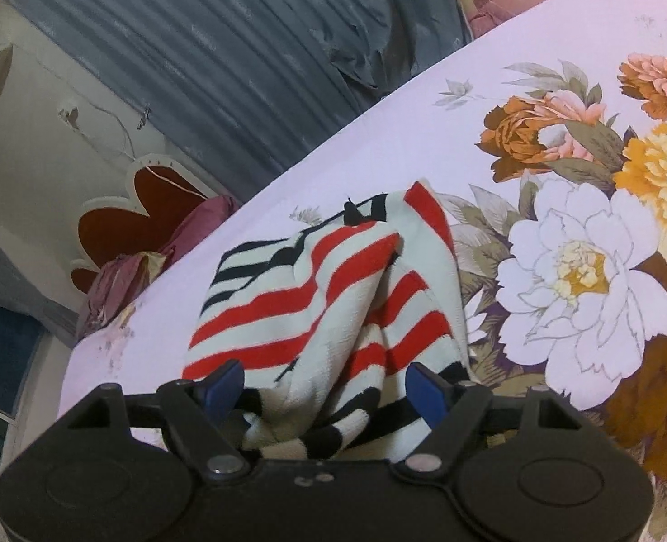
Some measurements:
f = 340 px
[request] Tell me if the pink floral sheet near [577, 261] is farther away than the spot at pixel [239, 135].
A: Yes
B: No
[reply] B: No
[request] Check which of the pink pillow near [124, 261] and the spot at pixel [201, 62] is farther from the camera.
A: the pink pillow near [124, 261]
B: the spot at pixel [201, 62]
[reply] A: the pink pillow near [124, 261]
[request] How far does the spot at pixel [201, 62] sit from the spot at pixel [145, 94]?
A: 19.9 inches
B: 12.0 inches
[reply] B: 12.0 inches
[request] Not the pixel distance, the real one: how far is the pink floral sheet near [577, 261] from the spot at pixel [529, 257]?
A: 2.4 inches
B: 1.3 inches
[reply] B: 1.3 inches
